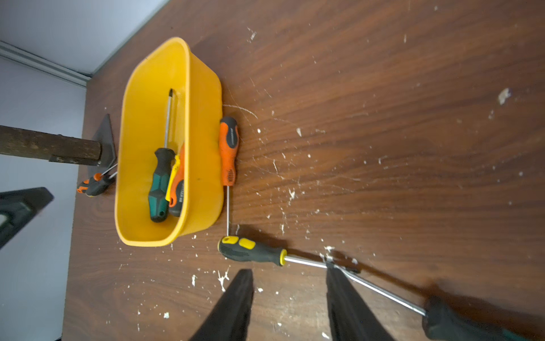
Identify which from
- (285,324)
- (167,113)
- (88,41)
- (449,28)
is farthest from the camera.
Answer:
(88,41)

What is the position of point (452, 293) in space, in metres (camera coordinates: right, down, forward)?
(0.130, 0.086, 0.144)

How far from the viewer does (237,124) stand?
0.898 ft

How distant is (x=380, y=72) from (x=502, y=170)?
12.2 centimetres

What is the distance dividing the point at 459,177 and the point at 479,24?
120mm

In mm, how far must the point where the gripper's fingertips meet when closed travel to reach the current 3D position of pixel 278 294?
140

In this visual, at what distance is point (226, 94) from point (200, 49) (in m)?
0.12

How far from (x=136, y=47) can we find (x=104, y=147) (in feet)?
0.83

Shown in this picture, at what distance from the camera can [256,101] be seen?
0.858 ft

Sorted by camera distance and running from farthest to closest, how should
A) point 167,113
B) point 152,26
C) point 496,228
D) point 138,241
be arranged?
point 152,26 > point 167,113 > point 138,241 > point 496,228

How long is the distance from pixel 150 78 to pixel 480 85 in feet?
1.34

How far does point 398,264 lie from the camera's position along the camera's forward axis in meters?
0.16

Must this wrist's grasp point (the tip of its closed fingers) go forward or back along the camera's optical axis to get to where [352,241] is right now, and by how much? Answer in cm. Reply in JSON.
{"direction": "forward", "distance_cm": 8.7}

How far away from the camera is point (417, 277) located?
0.16 meters

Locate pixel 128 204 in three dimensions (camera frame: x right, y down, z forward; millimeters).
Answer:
(-231, 46, 288)

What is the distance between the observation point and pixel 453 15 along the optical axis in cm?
16.6

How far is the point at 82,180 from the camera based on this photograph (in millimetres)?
566

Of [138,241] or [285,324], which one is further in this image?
[138,241]

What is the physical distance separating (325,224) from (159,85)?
0.34 m

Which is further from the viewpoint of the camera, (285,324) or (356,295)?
(285,324)

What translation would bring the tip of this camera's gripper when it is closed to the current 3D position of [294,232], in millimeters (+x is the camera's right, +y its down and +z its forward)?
(14, 12, 117)

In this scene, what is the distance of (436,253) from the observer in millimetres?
152

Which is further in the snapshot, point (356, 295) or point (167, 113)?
point (167, 113)

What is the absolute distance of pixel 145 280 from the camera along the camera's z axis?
34.0cm

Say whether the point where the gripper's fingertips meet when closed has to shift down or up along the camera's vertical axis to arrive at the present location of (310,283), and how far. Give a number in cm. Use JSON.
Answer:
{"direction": "down", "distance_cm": 5.7}

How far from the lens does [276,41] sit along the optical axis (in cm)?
25.9

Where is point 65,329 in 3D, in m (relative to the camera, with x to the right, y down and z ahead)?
(-0.557, 0.377, 0.491)
